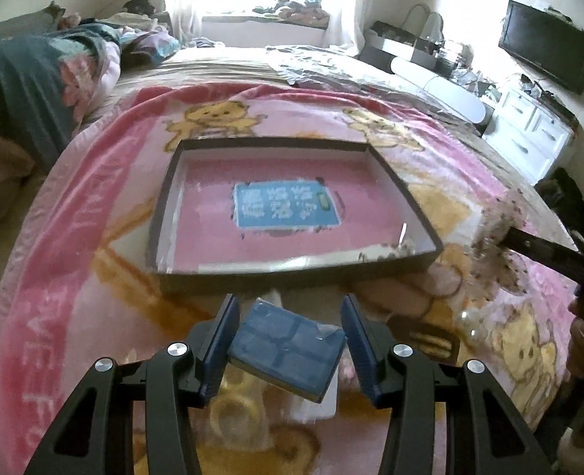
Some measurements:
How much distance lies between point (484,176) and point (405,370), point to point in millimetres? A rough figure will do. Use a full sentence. The actual distance between point (484,176) and point (405,370) is close to 653 millimeters.
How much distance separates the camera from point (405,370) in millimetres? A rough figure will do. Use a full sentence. By my estimate, point (405,370) is 63 millimeters from the camera.
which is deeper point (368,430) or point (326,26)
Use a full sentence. Checking point (368,430) against point (326,26), the farther from the camera turns out to be point (326,26).
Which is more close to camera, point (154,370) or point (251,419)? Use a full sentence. In this photo, of point (154,370) and point (251,419), the one closer to the camera is point (154,370).
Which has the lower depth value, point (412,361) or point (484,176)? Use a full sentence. Measured from the camera, the closer of point (412,361) and point (484,176) is point (412,361).
